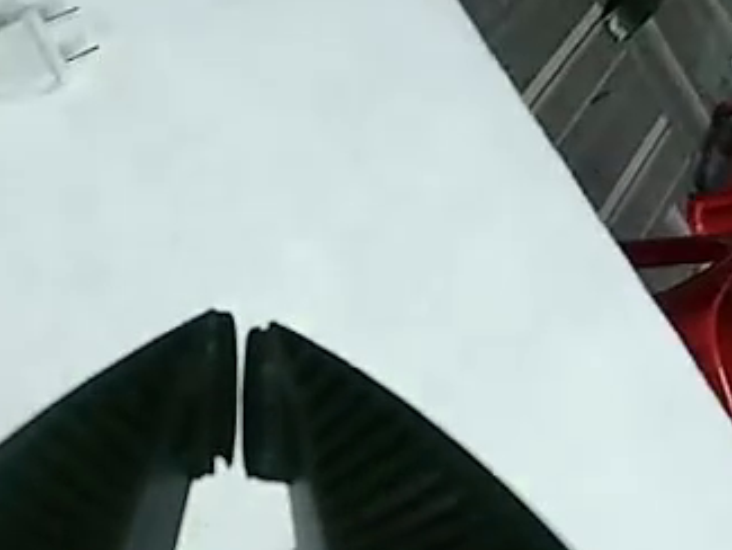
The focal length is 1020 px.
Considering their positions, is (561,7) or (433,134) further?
(561,7)

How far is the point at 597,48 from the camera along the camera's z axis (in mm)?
1883

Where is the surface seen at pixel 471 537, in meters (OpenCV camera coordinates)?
(0.009, 0.023, 0.095)

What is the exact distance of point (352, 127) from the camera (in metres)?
0.370

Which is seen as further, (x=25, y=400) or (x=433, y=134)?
(x=433, y=134)

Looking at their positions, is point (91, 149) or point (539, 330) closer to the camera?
point (91, 149)

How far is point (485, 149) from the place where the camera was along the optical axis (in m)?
0.416

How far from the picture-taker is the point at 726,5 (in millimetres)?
2205

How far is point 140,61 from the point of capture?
0.315m

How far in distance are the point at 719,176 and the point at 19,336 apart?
197.0 cm

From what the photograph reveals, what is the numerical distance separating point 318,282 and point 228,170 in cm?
5.0

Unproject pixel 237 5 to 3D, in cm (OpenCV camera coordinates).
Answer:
(-4.4, -9.2, 34.4)

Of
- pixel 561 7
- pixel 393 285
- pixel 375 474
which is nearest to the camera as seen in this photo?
pixel 375 474

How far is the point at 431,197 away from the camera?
0.391 metres

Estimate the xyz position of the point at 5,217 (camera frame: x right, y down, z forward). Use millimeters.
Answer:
(-101, -16, 278)

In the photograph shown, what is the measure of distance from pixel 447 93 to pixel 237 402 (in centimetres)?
29.7

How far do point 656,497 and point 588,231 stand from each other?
11.4 cm

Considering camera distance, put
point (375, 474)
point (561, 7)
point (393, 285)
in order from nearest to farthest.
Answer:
point (375, 474), point (393, 285), point (561, 7)

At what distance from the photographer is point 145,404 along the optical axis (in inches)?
4.43

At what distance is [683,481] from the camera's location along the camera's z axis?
46.3 centimetres

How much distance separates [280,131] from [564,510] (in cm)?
18.5

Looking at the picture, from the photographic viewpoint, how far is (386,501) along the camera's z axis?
0.099 metres

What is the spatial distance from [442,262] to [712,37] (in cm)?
194.5
